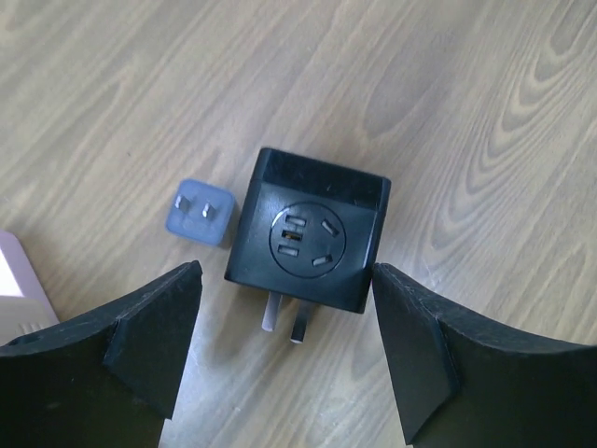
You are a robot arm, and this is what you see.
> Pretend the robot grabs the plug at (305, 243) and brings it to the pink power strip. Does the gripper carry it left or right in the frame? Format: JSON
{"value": "left"}
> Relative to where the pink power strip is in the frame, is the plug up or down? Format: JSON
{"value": "up"}
